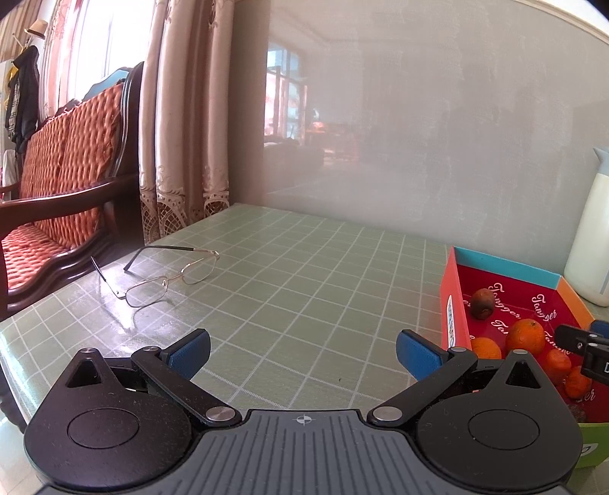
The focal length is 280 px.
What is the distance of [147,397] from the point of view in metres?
0.061

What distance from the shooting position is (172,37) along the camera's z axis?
39.7 centimetres

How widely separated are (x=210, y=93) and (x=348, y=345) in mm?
549

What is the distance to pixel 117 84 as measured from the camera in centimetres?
54.7

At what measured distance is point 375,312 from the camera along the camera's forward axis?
275 millimetres

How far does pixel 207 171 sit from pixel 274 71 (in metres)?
0.264

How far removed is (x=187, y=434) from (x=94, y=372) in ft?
0.165

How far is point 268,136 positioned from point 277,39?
0.231 metres

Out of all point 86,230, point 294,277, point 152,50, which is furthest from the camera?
point 86,230

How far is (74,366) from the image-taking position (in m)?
0.067

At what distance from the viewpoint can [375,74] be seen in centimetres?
43.4

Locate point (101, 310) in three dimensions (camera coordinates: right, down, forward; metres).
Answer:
(-0.207, 0.049, 0.233)

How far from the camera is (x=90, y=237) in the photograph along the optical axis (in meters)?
0.572

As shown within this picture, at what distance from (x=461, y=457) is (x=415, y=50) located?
0.573 m

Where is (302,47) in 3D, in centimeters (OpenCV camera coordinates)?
(-0.4, -44.1, 46.2)

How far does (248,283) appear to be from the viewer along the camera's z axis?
30.9cm

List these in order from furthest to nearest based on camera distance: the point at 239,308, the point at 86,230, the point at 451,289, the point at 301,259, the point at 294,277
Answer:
the point at 86,230, the point at 301,259, the point at 294,277, the point at 239,308, the point at 451,289

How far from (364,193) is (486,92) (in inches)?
12.50

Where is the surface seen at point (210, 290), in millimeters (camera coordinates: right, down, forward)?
(-99, 29, 289)

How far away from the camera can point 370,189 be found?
529 mm

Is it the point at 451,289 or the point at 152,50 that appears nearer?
the point at 451,289

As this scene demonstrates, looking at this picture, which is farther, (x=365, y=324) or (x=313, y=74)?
(x=313, y=74)

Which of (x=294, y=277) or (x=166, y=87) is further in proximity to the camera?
(x=166, y=87)
